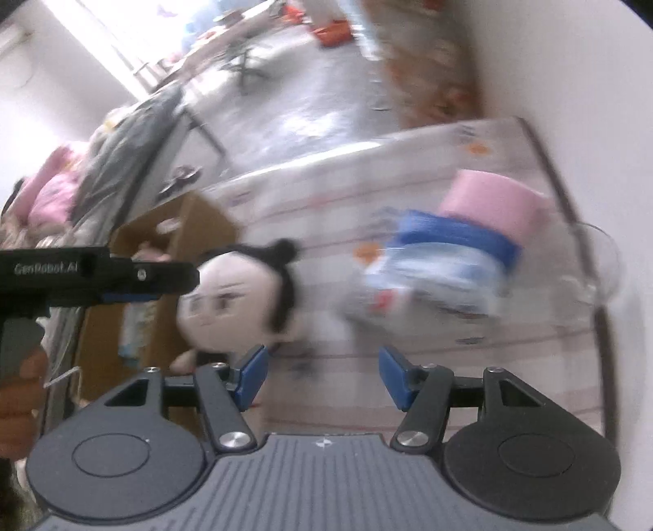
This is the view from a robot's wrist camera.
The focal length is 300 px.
(1) For this image, is point (91, 320) less than 73cm away from the camera?
Solution: yes
(2) In three-dimensional space, how far apart are point (277, 102) and point (249, 113)?
Solution: 20.0cm
(3) If I'm looking through this camera, how far away is point (184, 51)?
Solution: 267.4cm
(4) Based on this photo, what's the distance between point (379, 239) and point (517, 338)?
Solution: 19.6cm
